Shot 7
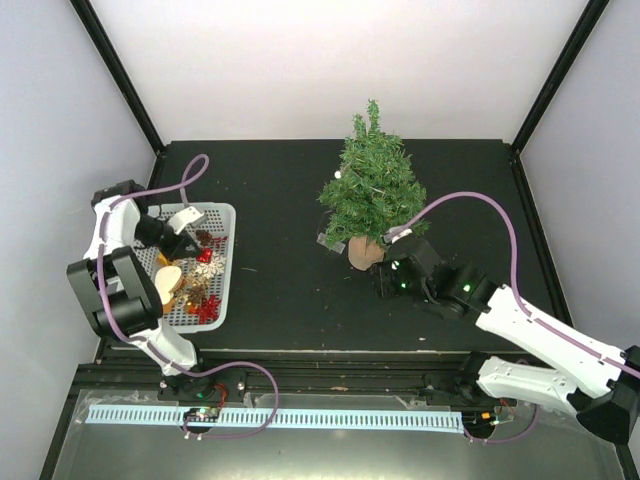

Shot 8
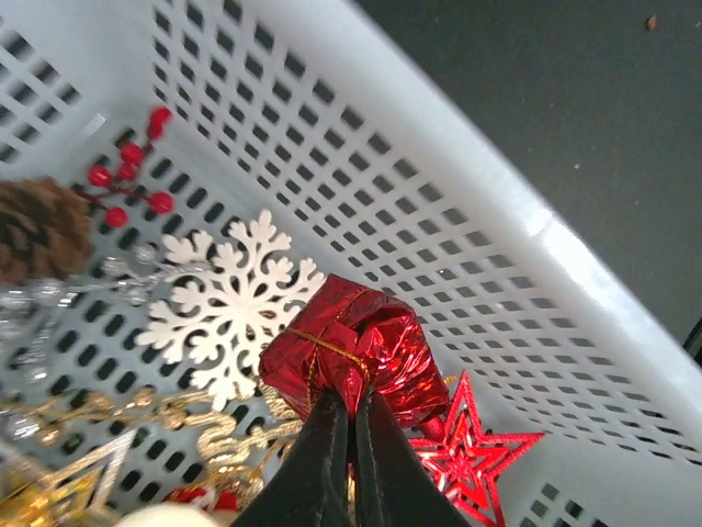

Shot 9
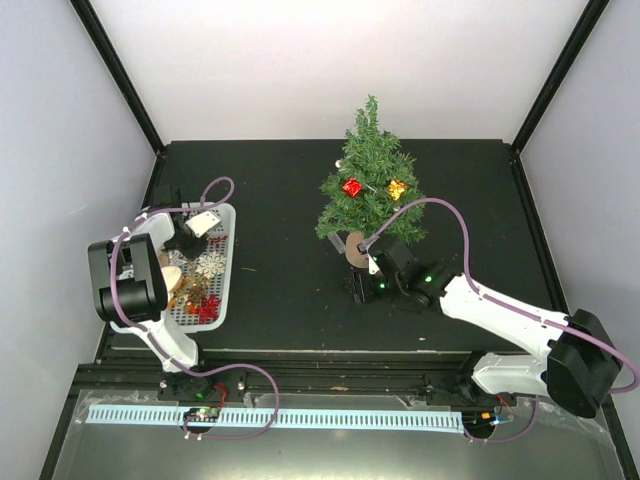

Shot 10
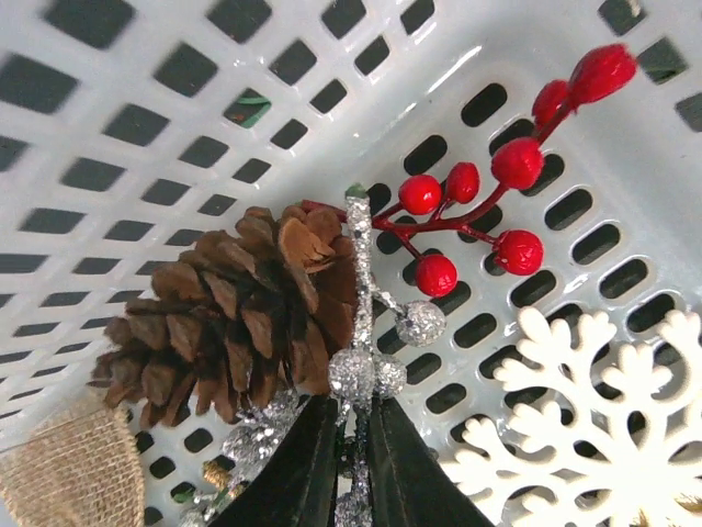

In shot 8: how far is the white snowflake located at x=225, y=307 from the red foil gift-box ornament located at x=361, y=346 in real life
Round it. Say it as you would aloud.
Eleven centimetres
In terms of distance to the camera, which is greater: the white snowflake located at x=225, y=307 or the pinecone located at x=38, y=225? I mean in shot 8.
The white snowflake
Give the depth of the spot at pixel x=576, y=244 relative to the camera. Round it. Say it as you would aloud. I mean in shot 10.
Nine centimetres
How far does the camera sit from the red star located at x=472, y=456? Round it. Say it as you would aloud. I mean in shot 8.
Twenty-one centimetres
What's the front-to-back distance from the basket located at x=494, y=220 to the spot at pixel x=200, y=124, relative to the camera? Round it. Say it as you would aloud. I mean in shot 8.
Five centimetres
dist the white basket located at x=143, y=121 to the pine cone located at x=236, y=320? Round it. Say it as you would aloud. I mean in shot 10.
Three centimetres
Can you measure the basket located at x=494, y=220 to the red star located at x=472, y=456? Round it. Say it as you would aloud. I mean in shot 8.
Fourteen centimetres
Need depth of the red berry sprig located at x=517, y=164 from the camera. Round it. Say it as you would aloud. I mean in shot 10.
Seven centimetres
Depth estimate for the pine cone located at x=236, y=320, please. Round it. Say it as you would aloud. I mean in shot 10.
Seven centimetres
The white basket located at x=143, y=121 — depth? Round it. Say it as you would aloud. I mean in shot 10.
Six centimetres
